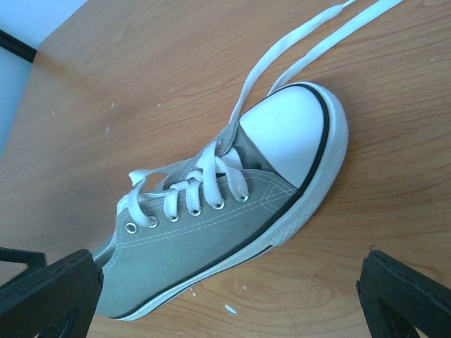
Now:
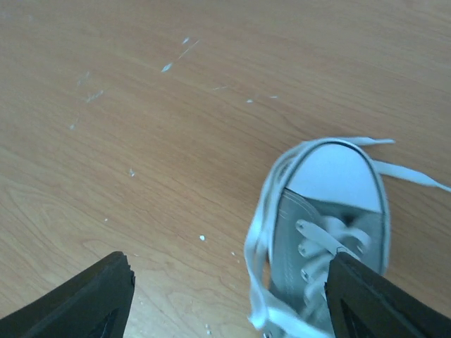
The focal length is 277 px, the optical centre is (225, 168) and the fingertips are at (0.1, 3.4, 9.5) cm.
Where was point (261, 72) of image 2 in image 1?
[158, 82]
